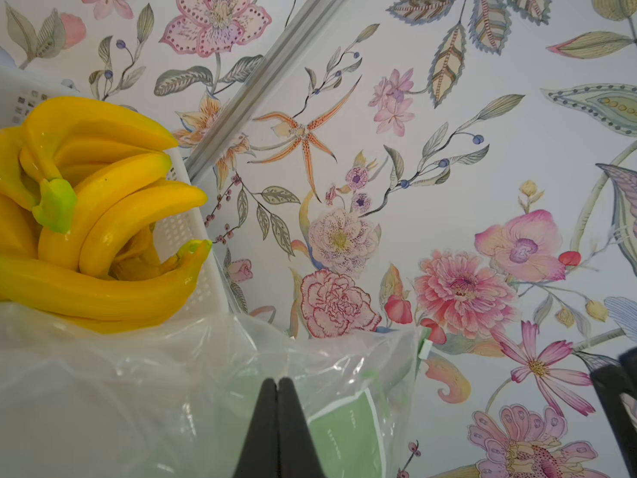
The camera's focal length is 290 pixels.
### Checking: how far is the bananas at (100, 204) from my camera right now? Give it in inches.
10.7

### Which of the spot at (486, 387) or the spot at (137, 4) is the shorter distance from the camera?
spot at (137, 4)

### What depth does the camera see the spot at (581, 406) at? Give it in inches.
15.5

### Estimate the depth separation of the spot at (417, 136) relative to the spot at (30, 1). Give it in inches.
7.1

